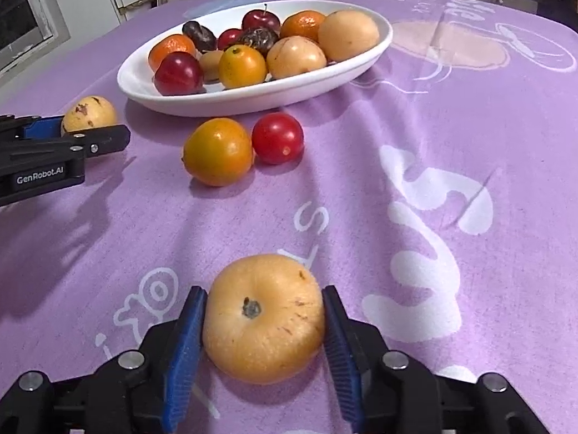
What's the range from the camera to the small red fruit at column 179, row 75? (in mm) I'd say 245 millimetres.
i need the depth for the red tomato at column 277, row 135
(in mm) About 190 millimetres from the camera.
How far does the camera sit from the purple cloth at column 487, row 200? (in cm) Close to 16.0 centimetres.
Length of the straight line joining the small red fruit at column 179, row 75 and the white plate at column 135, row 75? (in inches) Around 3.5 inches, point to point.
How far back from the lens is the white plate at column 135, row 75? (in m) 0.302 metres.
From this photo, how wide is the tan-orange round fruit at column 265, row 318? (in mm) The tan-orange round fruit at column 265, row 318: about 38 millimetres.
